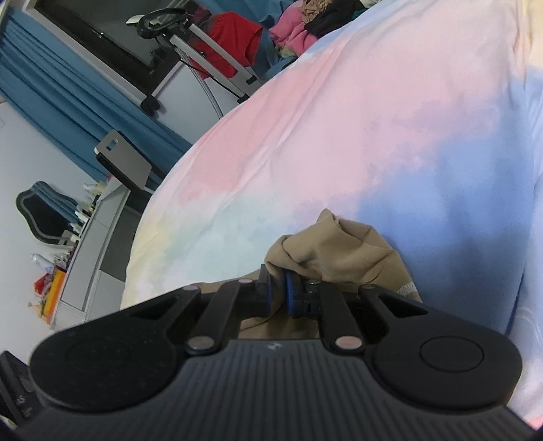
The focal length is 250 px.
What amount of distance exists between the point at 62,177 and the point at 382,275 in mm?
2035

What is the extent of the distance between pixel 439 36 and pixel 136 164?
4.596ft

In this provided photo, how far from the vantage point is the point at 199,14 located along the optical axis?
1045 millimetres

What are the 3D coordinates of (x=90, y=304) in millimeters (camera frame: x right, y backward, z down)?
(-836, -861, 422)

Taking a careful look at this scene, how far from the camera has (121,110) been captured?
4.197 feet

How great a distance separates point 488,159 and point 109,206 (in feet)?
5.08

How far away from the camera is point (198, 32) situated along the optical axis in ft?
2.74

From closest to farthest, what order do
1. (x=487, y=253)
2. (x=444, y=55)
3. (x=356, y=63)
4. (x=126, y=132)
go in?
(x=487, y=253) < (x=444, y=55) < (x=356, y=63) < (x=126, y=132)

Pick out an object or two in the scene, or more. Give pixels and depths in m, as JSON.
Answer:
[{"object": "exercise machine", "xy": [190, 50], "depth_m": 0.761}, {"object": "cluttered white desk", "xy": [88, 237], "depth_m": 1.020}]

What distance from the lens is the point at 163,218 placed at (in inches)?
17.08

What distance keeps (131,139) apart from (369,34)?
5.208 feet

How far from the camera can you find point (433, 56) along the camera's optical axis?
0.19 m

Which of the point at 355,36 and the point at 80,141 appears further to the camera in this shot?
the point at 80,141

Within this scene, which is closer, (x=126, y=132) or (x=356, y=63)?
(x=356, y=63)

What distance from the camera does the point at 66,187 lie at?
133.5cm

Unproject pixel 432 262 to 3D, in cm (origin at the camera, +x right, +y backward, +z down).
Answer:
(9.7, -13.2, 3.1)

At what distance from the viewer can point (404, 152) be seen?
18.0cm

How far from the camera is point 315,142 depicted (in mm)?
241
